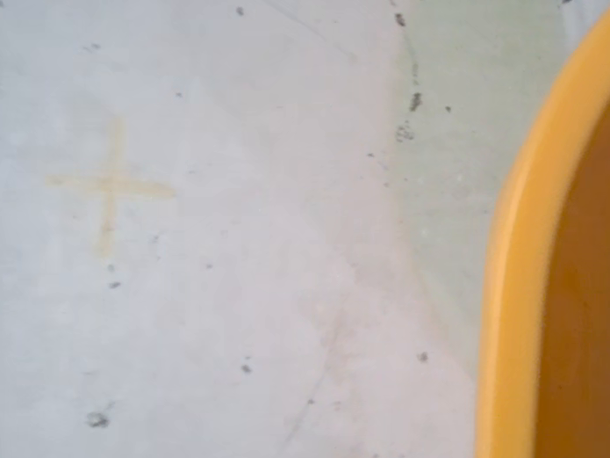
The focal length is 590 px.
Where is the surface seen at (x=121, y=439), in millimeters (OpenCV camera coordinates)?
(-42, 48, 171)

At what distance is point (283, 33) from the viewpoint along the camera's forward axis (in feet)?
0.536

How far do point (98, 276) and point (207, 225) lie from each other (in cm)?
2.9

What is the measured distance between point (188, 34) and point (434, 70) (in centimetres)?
6.6

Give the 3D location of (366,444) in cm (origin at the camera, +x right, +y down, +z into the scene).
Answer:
(1.7, 5.1, 15.8)

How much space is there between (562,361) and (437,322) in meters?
0.040

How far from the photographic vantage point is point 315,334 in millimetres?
161

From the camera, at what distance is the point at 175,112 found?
169 mm

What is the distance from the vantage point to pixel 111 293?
0.564 ft

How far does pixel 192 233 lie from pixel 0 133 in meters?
0.055

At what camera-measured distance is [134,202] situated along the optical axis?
6.74 inches

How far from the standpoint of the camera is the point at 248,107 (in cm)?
16.5

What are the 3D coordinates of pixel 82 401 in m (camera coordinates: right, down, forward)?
(-0.051, 0.039, 0.173)

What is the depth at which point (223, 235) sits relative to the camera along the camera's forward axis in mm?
166

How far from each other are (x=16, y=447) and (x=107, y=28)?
0.100 m

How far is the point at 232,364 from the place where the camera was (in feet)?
0.543

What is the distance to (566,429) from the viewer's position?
120mm
